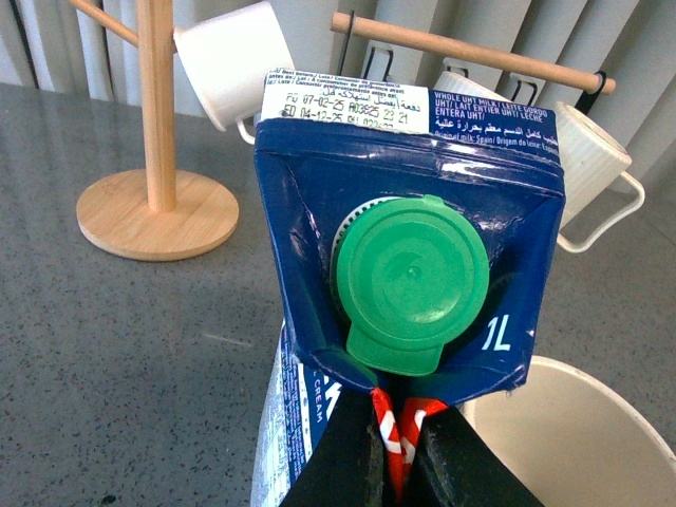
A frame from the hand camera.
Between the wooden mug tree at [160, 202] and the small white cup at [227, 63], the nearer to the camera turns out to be the small white cup.
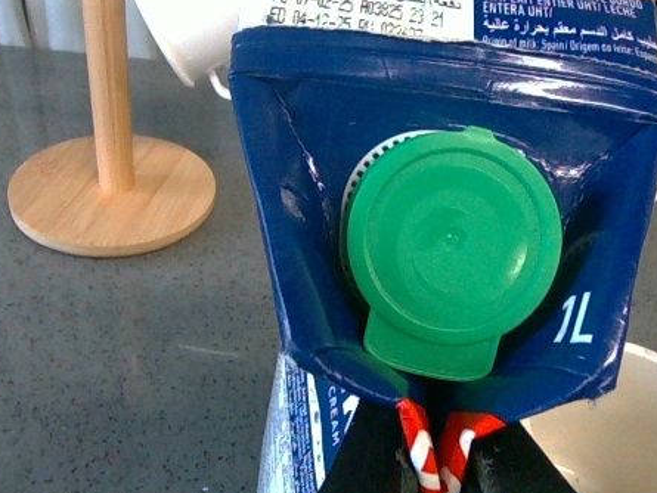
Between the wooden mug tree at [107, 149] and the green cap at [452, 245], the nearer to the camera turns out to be the green cap.
